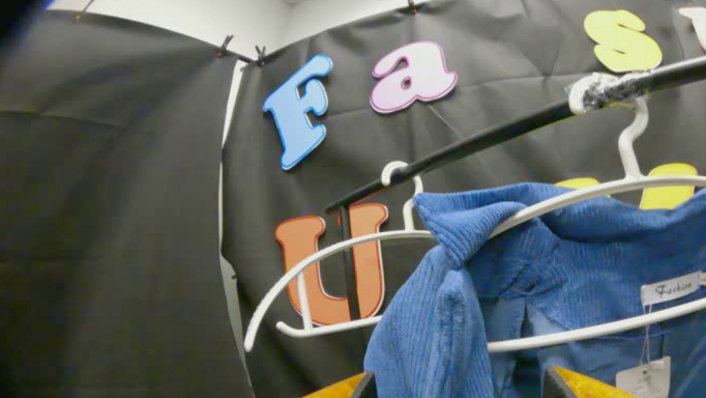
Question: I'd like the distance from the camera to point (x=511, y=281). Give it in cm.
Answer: 17.3 centimeters

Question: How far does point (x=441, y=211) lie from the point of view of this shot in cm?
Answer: 18.4 centimeters

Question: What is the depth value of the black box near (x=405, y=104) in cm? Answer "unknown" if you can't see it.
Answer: unknown

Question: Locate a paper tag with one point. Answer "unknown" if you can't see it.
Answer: (x=646, y=378)

